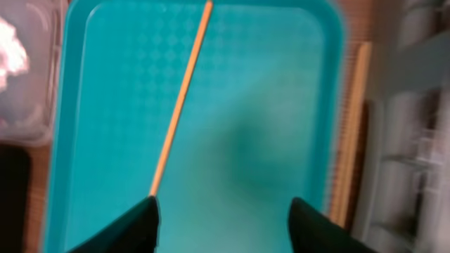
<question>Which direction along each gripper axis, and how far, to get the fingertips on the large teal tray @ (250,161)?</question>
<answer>right 2.9 cm, then down 6.4 cm, then forward 13.3 cm</answer>
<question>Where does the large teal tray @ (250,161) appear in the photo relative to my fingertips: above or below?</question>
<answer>above</answer>
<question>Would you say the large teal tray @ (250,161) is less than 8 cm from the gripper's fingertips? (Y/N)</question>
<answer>N</answer>
